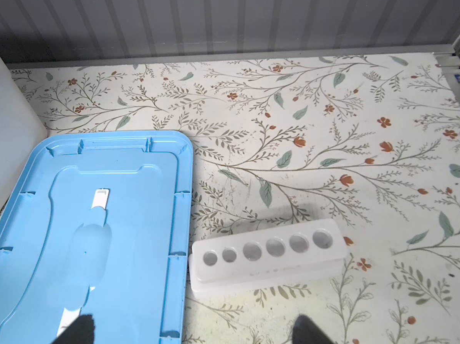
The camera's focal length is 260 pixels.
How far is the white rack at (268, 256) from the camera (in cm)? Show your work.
Physical span: about 14.5 cm
Edge pixels: (189, 272), (346, 245)
Span in pixels = sqrt((346 - 189)^2 + (272 - 245)^2) = 159 px
Distance = focal length * physical span / span in pixels = 260 * 14.5 / 159 = 23.7 cm
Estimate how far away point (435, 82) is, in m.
0.371
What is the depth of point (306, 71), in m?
0.417
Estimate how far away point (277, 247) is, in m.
0.245
